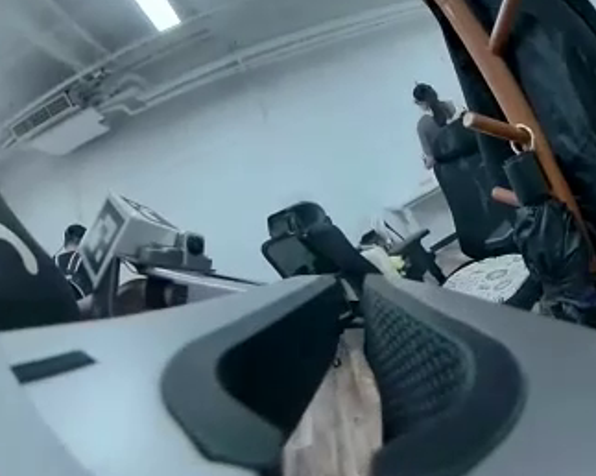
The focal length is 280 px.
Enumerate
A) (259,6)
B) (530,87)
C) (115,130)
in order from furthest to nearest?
(115,130) > (259,6) > (530,87)

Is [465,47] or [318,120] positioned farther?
[318,120]

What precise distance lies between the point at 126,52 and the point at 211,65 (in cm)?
94.4

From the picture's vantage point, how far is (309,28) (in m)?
2.684

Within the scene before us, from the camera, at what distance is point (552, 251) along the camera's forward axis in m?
0.225

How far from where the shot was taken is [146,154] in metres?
3.267

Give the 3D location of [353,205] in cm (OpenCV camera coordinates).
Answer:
(62.2, -35.2, 314.5)

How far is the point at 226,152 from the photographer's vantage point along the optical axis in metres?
3.203

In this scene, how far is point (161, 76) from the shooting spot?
290.7cm

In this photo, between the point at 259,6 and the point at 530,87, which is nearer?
the point at 530,87

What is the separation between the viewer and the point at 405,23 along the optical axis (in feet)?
9.372

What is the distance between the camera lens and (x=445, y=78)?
2.883 metres

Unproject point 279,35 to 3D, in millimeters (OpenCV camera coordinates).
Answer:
(-321, -2321, 2737)

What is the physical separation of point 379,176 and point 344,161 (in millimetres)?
452

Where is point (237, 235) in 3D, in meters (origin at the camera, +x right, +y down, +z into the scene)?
(-0.687, -0.019, 3.276)

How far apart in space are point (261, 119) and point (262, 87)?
0.407m

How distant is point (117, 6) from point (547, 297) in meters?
3.619

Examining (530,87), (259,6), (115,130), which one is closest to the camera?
(530,87)

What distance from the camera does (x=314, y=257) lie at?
82.60 inches

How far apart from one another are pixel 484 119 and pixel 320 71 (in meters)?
3.363

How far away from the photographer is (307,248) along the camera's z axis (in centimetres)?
207.8

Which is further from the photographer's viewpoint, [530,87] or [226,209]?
[226,209]

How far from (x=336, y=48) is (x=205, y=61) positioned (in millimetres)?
1658
